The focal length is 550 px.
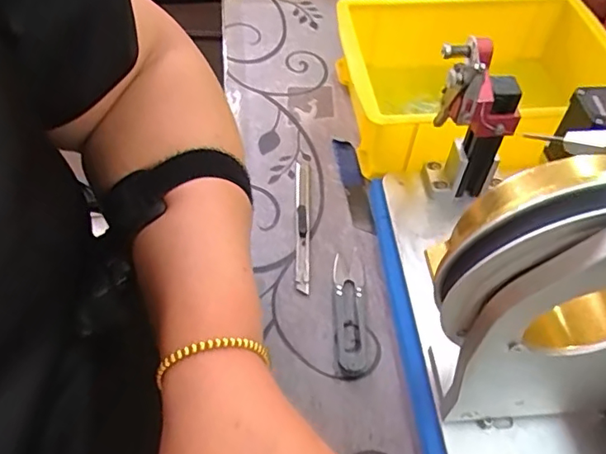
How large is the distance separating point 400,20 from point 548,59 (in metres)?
0.176

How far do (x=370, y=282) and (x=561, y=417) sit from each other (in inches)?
6.09

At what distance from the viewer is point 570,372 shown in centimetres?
27.9

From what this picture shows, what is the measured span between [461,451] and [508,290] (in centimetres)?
14.3

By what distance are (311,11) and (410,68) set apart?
0.164m

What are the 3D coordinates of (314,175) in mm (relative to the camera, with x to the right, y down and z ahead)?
(11, -47, 498)

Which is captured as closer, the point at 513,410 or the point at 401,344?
the point at 513,410

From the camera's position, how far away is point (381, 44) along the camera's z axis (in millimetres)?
589

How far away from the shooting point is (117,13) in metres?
0.300

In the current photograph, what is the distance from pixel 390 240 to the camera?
0.427 metres

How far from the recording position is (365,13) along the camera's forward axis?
55.8cm

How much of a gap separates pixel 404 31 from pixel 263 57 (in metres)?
0.158

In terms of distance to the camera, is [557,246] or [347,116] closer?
[557,246]

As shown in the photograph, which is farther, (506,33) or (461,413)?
(506,33)

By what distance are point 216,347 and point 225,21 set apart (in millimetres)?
538

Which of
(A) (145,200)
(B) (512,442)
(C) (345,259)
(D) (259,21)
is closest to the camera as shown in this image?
(A) (145,200)

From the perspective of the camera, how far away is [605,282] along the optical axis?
0.677 feet

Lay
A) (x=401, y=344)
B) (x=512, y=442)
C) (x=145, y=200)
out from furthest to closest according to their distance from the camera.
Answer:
1. (x=401, y=344)
2. (x=512, y=442)
3. (x=145, y=200)

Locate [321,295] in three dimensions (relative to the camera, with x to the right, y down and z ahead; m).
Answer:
(0.014, 0.051, 0.412)

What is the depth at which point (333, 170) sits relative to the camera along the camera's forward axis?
501 mm

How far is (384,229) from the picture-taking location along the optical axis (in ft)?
1.440

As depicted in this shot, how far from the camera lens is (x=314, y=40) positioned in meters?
0.656

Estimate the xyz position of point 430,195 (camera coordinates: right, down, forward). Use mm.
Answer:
(105, -26, 450)
